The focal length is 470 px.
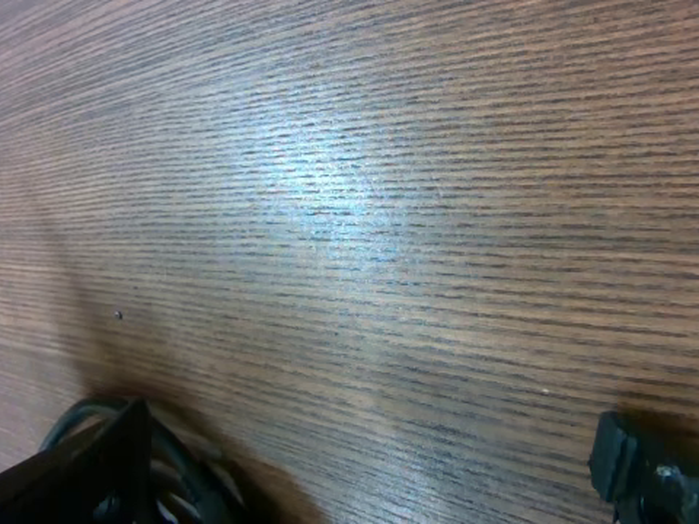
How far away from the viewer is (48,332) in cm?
22.0

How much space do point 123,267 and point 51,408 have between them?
3.55 inches

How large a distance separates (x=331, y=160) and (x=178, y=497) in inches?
4.95

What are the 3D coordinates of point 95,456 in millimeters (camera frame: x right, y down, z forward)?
(-41, 32, 79)

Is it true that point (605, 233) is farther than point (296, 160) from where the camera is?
No

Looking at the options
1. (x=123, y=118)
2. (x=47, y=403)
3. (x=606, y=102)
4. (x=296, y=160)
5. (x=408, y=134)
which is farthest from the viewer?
(x=47, y=403)

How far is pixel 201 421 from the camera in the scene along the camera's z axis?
166 millimetres

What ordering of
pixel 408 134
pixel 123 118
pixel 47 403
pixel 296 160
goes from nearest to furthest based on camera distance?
pixel 408 134 → pixel 296 160 → pixel 123 118 → pixel 47 403

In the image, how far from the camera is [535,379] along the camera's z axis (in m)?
0.103

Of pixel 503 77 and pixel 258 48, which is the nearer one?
pixel 503 77

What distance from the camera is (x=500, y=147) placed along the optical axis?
0.104 metres

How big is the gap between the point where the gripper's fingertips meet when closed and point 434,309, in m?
0.034

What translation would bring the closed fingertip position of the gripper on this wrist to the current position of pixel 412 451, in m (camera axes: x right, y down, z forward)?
(0.011, 0.014, 0.026)

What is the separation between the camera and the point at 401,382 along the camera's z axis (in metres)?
0.122

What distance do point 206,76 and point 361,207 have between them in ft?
0.240

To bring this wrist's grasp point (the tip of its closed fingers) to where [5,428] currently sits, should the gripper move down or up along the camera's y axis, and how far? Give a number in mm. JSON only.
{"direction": "down", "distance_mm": 51}

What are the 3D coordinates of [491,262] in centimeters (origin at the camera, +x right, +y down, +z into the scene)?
(3.3, 0.0, 10.7)

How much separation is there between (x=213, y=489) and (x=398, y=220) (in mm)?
106

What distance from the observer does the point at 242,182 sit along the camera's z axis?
14.8 centimetres

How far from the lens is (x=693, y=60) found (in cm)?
8.3

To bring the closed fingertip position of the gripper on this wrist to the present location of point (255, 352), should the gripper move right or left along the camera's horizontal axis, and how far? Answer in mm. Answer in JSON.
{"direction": "left", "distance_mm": 35}

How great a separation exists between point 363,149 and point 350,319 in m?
0.046

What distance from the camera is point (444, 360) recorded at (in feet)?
0.376

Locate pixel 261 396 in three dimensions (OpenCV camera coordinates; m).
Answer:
(-0.027, 0.042, 0.150)

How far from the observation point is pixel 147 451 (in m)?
0.096

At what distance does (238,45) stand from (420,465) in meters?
0.132
